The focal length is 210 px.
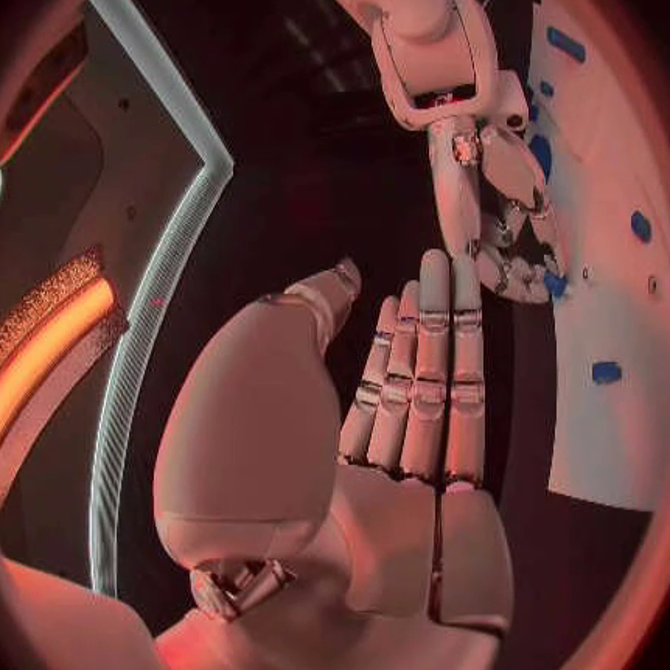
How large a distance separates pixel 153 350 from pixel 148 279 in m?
0.404

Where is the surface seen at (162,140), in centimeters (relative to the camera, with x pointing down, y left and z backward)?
(-122.3, 130.4, -100.5)

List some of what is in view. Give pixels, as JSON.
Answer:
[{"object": "board", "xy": [607, 418]}]

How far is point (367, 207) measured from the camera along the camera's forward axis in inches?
37.19

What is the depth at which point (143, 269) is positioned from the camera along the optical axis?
105.0 cm

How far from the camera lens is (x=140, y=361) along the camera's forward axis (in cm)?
103.3

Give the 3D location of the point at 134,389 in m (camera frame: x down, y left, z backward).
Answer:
(0.288, 1.340, -0.989)

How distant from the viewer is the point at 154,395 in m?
1.012

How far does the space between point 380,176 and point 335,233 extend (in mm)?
380

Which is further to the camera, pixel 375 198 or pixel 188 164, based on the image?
pixel 188 164

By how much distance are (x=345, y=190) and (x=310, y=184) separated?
252 mm

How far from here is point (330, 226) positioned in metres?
0.975

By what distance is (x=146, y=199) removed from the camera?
100.6 centimetres

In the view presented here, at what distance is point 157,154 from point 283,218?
3.912ft

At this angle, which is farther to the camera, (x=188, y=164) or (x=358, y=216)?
(x=188, y=164)

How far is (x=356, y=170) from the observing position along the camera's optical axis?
1.051m

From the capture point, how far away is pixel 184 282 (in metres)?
1.228
